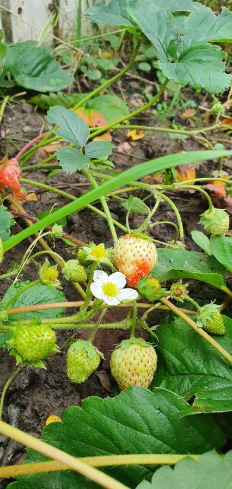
the red ripe strawberry located at column 134, row 257 grip opening - 0.022 metres
width of the small green strawberry located at column 133, row 363 - 0.024 metres
the green leaf located at column 188, row 267 z-depth - 0.409 metres
the white strawberry flower located at column 111, row 288 width estimate - 0.023 metres
the reddish stem located at column 30, row 144 real width - 0.003 metres
the white strawberry flower located at column 111, row 288 camera range - 0.334 metres
